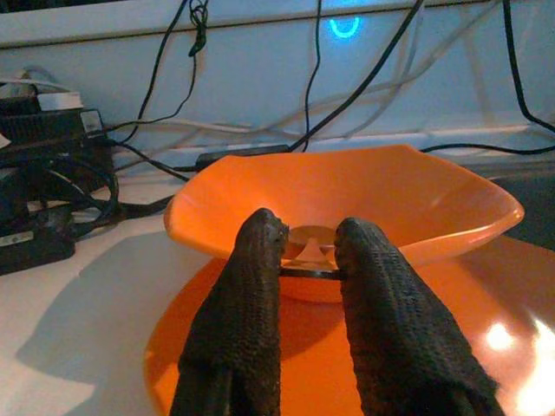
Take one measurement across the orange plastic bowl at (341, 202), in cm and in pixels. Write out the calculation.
Real span ≈ 18.9 cm
Edge pixels: (175, 196), (523, 210)
Apparent span = √((523 − 175)² + (210 − 196)²) = 348 px
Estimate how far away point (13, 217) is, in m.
0.285
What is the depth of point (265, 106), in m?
0.499
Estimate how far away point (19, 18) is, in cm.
47.4
